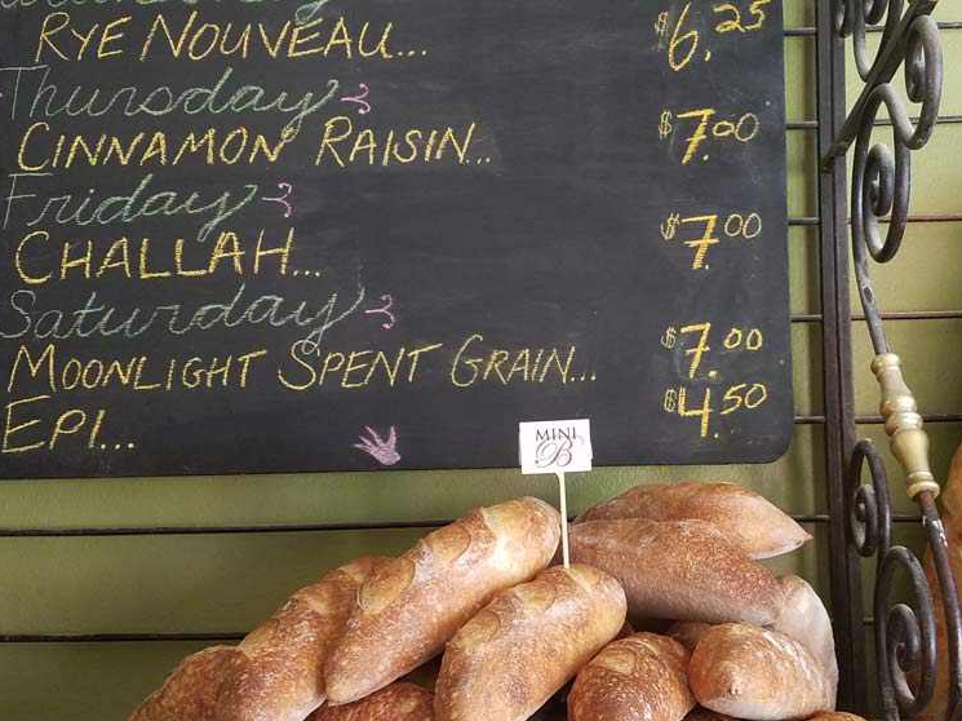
camera to the crusty bread loaf at (437, 593) distance pls
Answer in cm. Round it.

87 cm.

